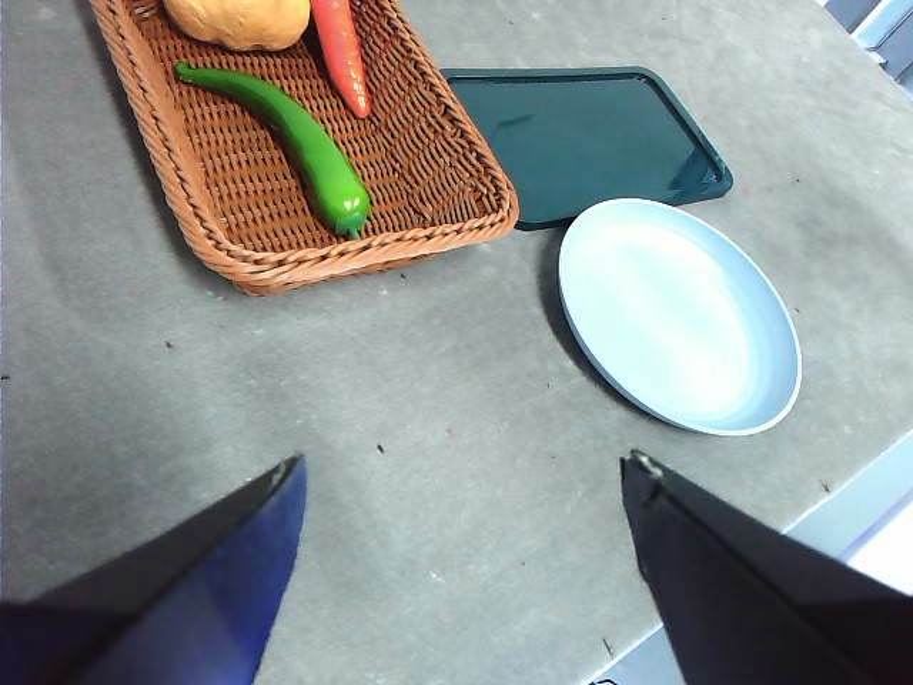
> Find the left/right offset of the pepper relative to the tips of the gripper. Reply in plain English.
Should be 10.6 cm left.
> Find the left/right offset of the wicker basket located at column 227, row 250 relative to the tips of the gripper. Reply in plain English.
Should be 11.3 cm left.
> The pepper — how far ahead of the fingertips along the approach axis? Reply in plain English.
Around 29.9 cm forward.
